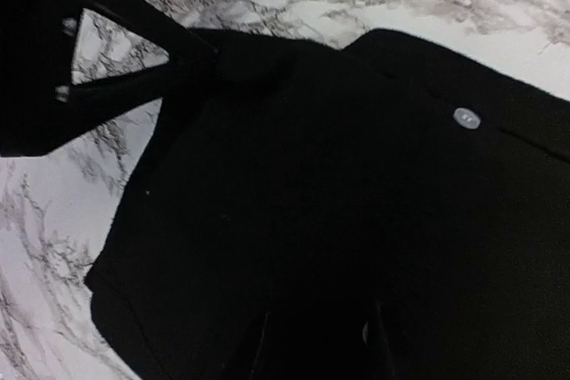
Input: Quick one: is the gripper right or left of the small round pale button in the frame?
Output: Left
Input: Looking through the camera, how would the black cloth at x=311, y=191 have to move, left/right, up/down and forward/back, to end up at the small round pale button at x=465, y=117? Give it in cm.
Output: Right: 7.3 cm / up: 3.4 cm / back: 0.2 cm
